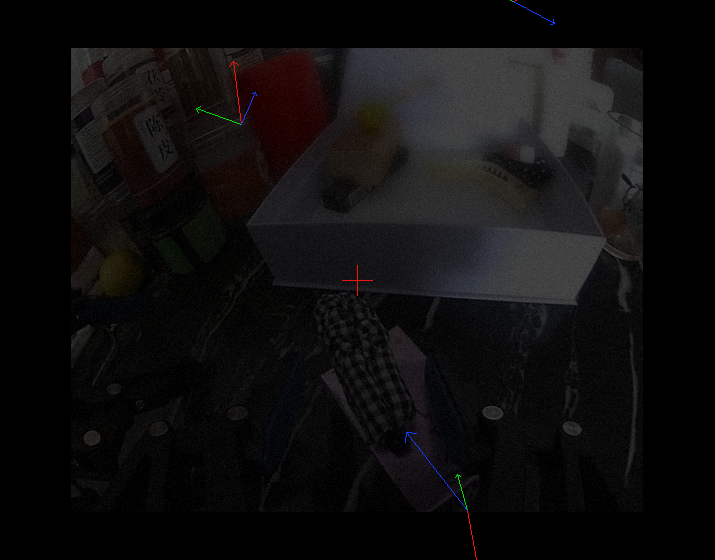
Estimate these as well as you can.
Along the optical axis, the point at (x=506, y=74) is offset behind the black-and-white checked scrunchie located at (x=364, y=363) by 12.9cm.
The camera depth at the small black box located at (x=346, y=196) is 24.1cm.
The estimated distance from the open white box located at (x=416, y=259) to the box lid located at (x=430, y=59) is 30.9cm.
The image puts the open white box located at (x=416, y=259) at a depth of 15.9cm.
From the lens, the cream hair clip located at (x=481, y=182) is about 24.2cm away.
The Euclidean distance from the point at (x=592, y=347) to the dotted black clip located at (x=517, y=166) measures 16.2cm.
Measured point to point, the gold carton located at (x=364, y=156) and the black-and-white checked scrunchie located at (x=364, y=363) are 17.1cm apart.
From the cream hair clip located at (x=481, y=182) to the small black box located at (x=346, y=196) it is 13.1cm.
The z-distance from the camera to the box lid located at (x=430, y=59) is 27.6cm.
